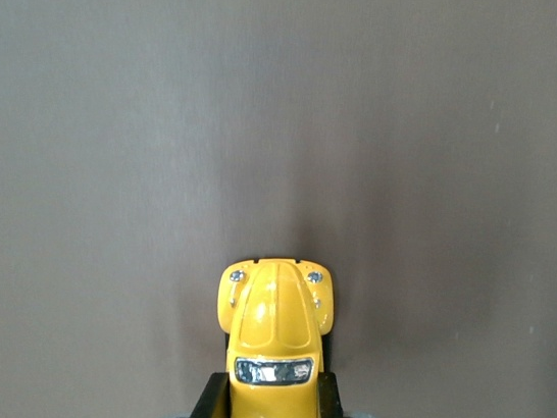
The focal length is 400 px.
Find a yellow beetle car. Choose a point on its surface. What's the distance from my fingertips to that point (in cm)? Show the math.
Where the fingertips would meet: at (272, 394), depth ≈ 16.4 cm
Yellow beetle car: at (274, 306), depth ≈ 14.0 cm
Ahead = object depth - fingertip depth = 14.0 - 16.4 = -2.4 cm
Right of the fingertips ≈ 0.3 cm
Down from the fingertips ≈ -4.1 cm
Total distance = sqrt(ahead^2 + right^2 + down^2) = sqrt((-2.4)^2 + 0.3^2 + (-4.1)^2) = 4.8 cm
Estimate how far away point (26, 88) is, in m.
0.157
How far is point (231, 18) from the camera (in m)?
0.155
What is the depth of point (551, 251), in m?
0.177
